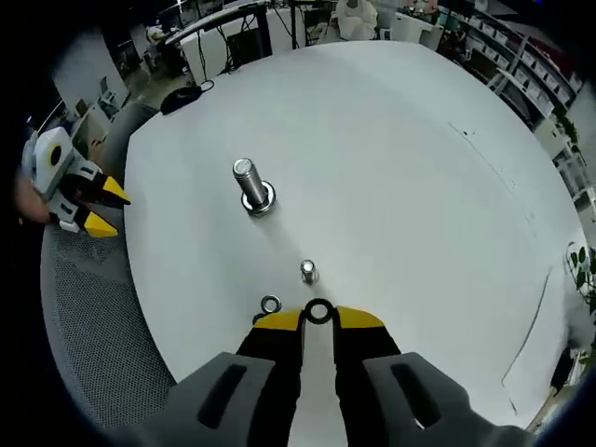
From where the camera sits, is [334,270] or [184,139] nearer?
[334,270]

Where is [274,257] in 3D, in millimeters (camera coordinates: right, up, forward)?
(-35, -33, 188)

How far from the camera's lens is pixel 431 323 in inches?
6.15

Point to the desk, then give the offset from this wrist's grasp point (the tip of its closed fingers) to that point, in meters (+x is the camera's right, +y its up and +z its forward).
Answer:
(399,187), offset (0.096, 0.098, 0.086)

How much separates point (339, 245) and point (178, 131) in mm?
346

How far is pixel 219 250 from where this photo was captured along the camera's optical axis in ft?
0.628

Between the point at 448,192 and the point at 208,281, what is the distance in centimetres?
30.9

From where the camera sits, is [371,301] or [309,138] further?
[309,138]

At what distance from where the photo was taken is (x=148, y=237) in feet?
0.653

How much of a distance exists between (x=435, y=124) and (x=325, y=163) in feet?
0.756

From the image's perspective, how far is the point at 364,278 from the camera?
178 millimetres

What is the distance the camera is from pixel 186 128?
0.275m

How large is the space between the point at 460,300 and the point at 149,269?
37.7 centimetres

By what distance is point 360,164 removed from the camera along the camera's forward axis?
22.7 centimetres

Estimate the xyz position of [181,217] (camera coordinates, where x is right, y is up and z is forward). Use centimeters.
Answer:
(-16.1, 0.7, 20.8)

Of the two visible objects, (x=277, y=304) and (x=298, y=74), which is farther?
(x=298, y=74)

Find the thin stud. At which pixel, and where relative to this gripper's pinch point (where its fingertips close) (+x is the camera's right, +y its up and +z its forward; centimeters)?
(307, 271), offset (-1.3, 2.3, 0.0)

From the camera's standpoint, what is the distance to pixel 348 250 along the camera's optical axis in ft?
0.620

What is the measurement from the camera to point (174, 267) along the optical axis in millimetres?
185
